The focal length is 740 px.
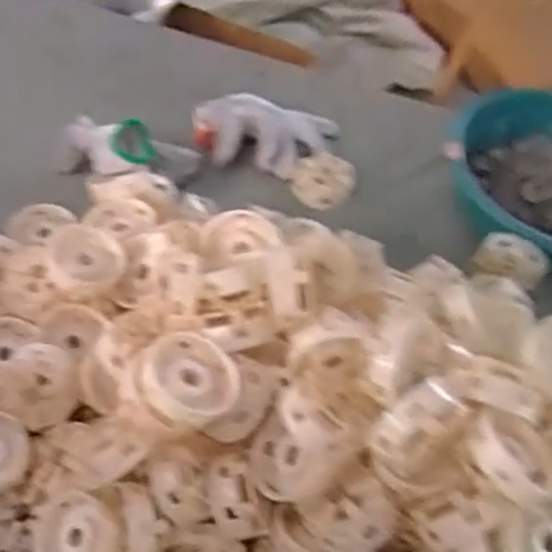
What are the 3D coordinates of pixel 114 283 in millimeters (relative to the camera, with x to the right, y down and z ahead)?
(-149, 7, 667)

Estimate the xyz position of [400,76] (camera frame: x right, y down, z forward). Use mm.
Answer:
(330, -537, 2144)

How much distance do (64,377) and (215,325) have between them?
13.2cm

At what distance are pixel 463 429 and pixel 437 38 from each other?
184.6 cm

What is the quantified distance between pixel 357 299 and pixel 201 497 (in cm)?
20.9

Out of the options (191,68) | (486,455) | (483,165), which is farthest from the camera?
(191,68)

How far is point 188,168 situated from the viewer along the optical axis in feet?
2.903

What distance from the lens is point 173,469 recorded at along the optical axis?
0.531 m

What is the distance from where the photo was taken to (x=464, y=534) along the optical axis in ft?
1.630

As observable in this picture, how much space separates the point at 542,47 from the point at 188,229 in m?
1.529

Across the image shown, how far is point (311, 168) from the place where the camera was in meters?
0.901

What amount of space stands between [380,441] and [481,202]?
17.08 inches

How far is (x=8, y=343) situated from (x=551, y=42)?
1.652m

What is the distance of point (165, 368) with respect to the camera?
520 mm

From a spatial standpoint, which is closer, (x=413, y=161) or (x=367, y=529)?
(x=367, y=529)

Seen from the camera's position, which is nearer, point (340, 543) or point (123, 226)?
point (340, 543)

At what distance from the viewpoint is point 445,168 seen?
92.1 cm

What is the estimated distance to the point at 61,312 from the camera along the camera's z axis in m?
0.628

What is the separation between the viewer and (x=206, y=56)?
106.5 cm

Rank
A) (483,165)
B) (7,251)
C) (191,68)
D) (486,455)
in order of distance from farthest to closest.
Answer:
(191,68) > (483,165) > (7,251) > (486,455)

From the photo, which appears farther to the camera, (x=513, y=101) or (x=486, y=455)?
(x=513, y=101)

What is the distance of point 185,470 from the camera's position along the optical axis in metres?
0.531

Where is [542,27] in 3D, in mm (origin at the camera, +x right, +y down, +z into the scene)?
(619, -578, 1913)
